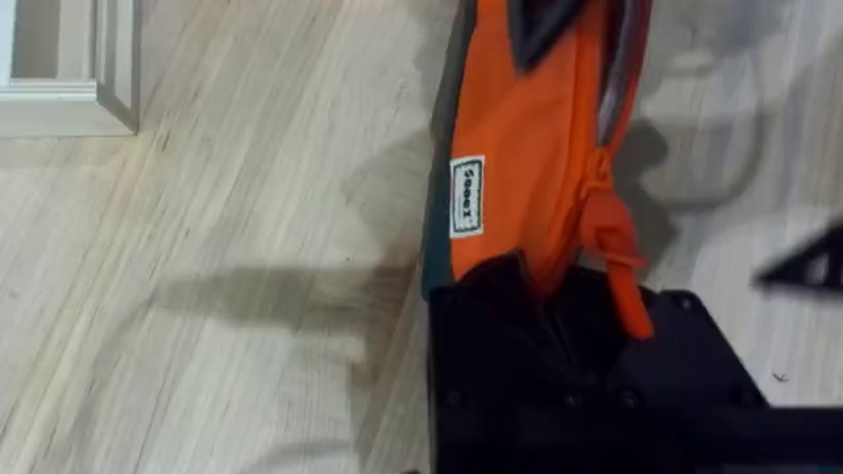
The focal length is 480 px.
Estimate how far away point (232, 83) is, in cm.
26.4
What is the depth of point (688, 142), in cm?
29.7
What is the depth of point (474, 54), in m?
0.212
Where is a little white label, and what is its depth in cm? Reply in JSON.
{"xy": [468, 198], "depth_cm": 20.2}
